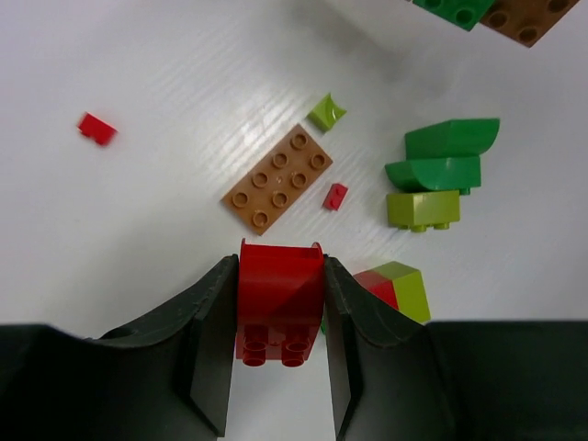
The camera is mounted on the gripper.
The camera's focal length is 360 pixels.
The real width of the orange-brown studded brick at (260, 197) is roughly 3 cm.
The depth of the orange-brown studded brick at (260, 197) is 21 cm.
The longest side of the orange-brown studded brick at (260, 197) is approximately 6 cm.
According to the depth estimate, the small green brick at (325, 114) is 22 cm from the camera.
